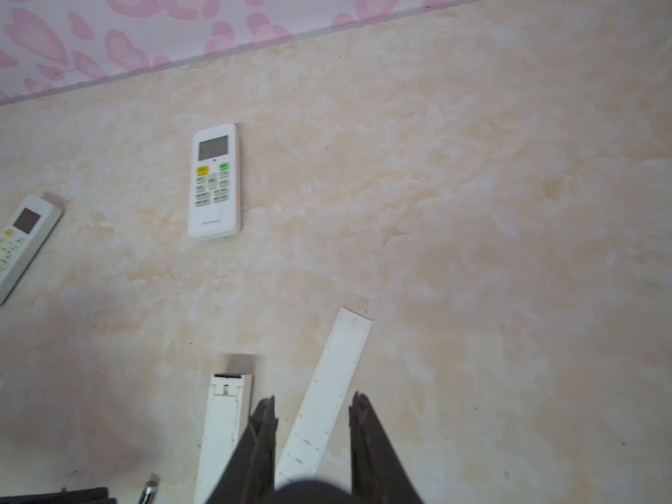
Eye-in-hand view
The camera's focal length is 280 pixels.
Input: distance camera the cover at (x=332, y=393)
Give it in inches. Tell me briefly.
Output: It's roughly 9.0 inches from the lens.
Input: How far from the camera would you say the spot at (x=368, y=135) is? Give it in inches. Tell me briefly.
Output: Looks like 12.2 inches.
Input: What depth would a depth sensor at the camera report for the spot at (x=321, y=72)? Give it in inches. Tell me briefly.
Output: Its depth is about 13.8 inches.
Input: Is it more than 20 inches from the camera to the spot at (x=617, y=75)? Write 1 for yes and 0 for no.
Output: 0
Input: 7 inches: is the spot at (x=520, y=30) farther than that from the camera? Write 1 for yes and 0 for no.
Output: 1
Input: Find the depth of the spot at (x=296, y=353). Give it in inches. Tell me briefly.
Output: Somewhere near 9.6 inches.
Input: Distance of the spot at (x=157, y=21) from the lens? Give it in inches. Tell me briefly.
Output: I'd say 14.8 inches.
